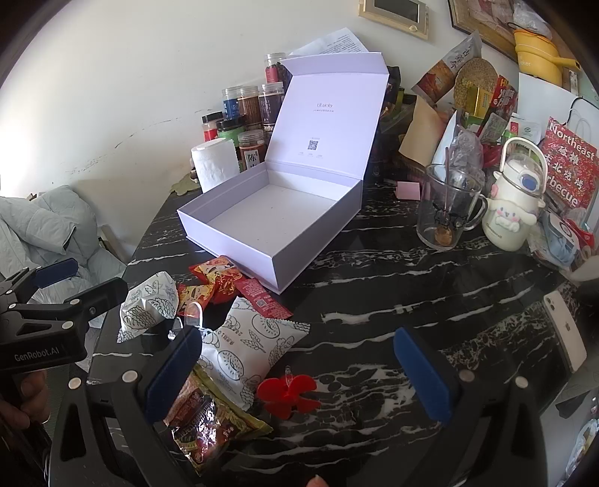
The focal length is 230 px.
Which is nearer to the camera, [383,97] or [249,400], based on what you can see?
[249,400]

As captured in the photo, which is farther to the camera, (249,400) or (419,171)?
(419,171)

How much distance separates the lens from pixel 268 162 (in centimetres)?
45.6

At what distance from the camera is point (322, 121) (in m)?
0.38

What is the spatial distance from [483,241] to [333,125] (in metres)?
0.34

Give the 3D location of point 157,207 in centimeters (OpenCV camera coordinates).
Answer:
(-50.0, -18.6, 69.8)

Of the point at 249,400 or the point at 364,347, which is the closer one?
the point at 249,400

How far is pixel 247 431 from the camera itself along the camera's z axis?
13.5 cm

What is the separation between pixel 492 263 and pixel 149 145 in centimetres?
90.6

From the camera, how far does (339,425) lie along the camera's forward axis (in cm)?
16.1

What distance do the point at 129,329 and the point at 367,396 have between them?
26.6 centimetres

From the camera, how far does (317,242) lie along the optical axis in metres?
0.30

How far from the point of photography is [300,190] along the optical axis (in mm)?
452

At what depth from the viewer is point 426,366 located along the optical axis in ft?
0.24

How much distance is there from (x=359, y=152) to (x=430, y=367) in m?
0.36

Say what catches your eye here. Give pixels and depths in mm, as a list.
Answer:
- foil bag (210,423): 137 mm

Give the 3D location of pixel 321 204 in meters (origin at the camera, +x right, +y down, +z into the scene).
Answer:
(0.044, -0.100, 0.410)

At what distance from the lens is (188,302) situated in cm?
24.8
